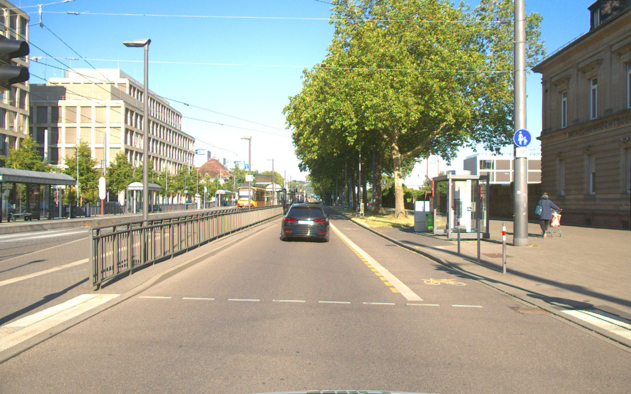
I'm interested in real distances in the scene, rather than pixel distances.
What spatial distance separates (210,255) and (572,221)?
77.6 feet

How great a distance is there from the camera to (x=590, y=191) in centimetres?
2902

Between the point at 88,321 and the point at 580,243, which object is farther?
the point at 580,243

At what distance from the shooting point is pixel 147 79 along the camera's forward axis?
11413 millimetres

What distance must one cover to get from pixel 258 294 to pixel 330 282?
1.87 m

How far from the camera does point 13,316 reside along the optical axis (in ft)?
21.6

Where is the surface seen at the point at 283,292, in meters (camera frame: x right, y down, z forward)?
(-0.62, 1.56, 8.84)

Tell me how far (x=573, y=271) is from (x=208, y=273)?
811 cm

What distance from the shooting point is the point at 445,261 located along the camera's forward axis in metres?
14.1

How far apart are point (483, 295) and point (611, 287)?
107 inches

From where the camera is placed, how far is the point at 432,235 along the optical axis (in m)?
22.4

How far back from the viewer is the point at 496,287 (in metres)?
10.1

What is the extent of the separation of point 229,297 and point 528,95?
37.8m

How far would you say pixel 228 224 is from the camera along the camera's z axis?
67.6 feet

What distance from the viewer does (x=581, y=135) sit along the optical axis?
29.4 metres

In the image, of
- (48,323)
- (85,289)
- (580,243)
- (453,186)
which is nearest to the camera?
(48,323)

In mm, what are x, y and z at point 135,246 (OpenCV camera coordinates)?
(-3542, 967, 10157)

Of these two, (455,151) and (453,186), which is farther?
(455,151)

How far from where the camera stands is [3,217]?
1232 inches

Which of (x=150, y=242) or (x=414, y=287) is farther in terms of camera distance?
(x=150, y=242)

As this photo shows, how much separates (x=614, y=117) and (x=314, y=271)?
21.2 m

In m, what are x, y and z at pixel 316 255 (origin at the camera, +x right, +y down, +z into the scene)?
(-0.11, 1.65, 14.91)

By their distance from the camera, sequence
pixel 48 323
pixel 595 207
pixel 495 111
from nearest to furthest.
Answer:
pixel 48 323, pixel 595 207, pixel 495 111
